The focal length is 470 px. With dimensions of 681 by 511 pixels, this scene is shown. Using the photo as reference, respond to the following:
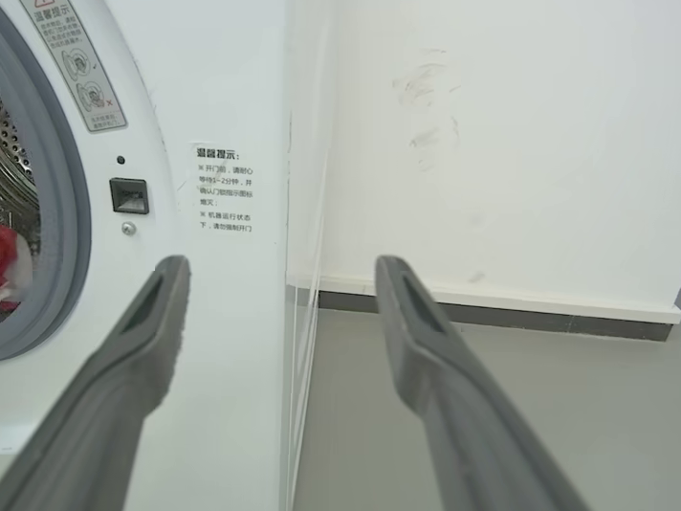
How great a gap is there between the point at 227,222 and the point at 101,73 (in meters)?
0.107

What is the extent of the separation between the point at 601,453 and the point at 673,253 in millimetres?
408

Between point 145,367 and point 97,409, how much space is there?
0.45 inches

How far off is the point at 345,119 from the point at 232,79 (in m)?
0.649

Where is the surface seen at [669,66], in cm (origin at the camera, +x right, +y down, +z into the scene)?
(51.6, -29.9, 79.1)

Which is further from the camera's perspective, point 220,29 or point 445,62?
point 445,62

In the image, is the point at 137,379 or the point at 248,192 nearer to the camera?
the point at 137,379

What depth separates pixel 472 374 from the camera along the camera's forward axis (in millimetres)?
82

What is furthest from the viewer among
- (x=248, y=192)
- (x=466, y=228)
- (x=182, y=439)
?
(x=466, y=228)

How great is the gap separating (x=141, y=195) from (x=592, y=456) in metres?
0.768

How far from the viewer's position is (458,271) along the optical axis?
965 millimetres

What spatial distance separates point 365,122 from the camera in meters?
0.850

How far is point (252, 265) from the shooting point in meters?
0.270

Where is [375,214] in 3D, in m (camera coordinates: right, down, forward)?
(0.065, -0.080, 0.925)

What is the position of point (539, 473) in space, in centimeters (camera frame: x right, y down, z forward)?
(2.6, 2.9, 6.7)

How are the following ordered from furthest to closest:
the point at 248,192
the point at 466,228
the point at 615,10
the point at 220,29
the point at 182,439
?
the point at 466,228 > the point at 615,10 > the point at 182,439 > the point at 248,192 > the point at 220,29

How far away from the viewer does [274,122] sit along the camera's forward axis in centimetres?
23.0

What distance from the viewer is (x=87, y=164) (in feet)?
0.870

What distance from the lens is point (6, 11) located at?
22.4 centimetres

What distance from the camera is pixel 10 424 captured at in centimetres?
38.3

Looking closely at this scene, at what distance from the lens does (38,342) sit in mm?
336

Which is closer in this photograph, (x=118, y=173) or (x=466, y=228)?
(x=118, y=173)

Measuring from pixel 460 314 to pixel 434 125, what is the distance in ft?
1.268
